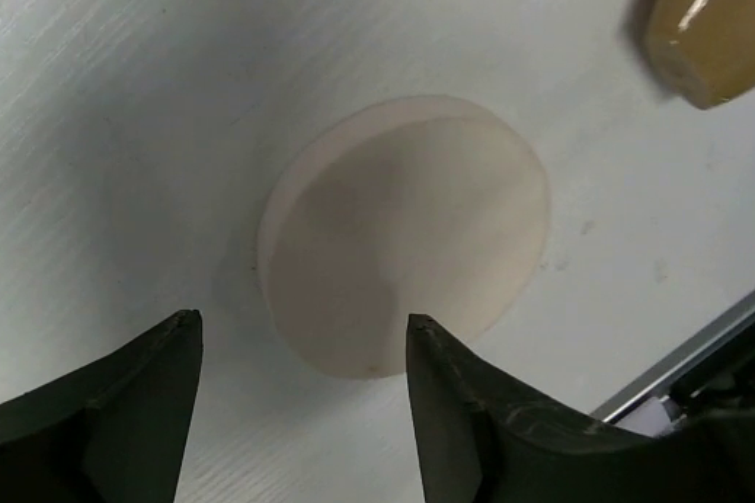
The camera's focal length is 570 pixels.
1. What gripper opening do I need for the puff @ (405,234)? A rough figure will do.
Approximately 4 inches.
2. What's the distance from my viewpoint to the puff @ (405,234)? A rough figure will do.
The depth is 7 inches.
